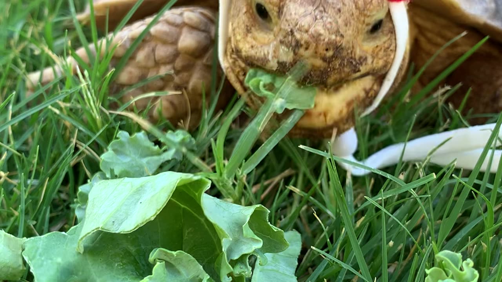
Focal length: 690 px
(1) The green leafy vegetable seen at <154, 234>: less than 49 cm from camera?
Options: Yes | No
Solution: Yes
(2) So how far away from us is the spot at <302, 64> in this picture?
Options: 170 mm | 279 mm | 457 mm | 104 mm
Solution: 279 mm
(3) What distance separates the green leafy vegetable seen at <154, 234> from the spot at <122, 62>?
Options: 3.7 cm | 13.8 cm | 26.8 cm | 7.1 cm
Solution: 13.8 cm
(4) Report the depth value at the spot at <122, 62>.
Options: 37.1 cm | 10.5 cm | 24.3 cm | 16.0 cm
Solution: 37.1 cm
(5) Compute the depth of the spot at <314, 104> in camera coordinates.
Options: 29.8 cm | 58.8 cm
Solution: 29.8 cm
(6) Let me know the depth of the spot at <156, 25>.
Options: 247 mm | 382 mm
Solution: 382 mm
